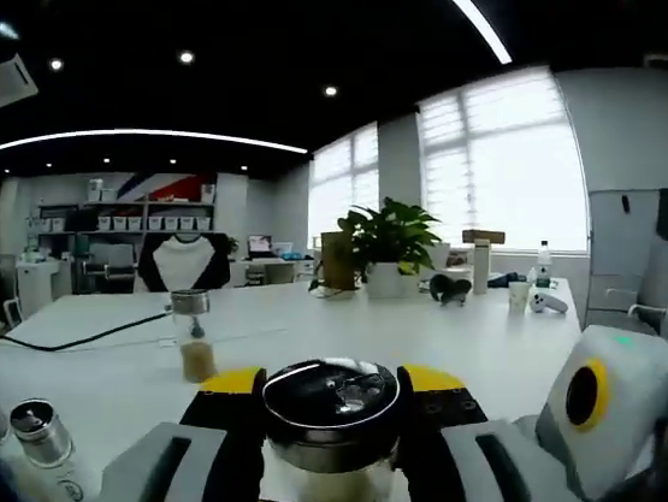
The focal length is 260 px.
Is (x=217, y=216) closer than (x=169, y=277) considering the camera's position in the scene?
No

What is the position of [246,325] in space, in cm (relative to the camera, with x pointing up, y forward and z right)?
(-17.3, 54.6, -20.5)

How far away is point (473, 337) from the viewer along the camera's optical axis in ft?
1.429

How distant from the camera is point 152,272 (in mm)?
944

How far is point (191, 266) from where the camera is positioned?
1026mm

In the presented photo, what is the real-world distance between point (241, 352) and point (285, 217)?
16.301 ft

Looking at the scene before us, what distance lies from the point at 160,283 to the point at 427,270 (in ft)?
3.963

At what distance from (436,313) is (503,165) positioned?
1.979m

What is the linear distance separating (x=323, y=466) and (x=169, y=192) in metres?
5.619

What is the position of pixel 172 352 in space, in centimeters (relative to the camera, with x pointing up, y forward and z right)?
(-17.4, 35.0, -28.2)

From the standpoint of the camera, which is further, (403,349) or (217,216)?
(217,216)

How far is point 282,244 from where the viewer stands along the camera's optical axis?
3.783m

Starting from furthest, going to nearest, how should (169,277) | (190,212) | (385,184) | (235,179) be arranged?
1. (235,179)
2. (190,212)
3. (385,184)
4. (169,277)

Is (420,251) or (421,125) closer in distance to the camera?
(420,251)

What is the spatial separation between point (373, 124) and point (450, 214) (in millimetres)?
1769

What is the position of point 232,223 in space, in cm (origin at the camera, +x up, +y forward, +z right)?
(58.0, 492.3, -208.6)

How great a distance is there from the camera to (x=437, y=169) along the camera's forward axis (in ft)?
8.029

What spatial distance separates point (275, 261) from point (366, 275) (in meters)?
2.318

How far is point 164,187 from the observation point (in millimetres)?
4285

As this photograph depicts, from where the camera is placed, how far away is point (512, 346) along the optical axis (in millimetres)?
363

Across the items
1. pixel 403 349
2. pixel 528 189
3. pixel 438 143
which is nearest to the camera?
pixel 403 349

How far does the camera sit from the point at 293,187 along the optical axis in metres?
5.005

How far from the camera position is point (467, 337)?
1.444ft
